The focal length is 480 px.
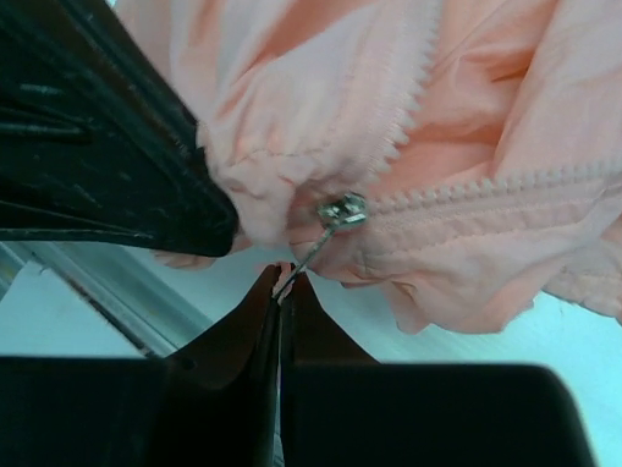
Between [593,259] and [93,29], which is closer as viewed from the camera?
[93,29]

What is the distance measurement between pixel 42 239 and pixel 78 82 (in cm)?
3.6

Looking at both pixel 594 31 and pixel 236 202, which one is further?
pixel 594 31

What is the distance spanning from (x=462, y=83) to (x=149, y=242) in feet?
0.516

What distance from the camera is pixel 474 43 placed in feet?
0.676

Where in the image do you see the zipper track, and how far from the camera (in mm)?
(526, 183), 127 mm

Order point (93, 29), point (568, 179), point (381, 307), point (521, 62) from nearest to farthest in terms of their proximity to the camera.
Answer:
1. point (93, 29)
2. point (568, 179)
3. point (521, 62)
4. point (381, 307)

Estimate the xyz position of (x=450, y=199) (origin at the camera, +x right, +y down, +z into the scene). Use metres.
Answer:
(0.035, -0.008, 0.121)

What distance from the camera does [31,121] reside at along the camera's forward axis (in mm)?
87

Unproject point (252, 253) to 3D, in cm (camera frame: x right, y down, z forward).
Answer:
(-3.2, 1.1, 26.1)

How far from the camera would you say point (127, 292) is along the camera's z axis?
27.8 cm

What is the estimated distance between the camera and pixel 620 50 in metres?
0.168

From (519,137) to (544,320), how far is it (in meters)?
0.109

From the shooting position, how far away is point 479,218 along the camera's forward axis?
0.409 ft

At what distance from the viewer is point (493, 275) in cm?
13.1

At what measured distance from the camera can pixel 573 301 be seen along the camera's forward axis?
0.223m

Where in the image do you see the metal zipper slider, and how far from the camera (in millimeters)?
(343, 210), 116 millimeters

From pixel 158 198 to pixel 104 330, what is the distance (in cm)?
21.2

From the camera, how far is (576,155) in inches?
6.10
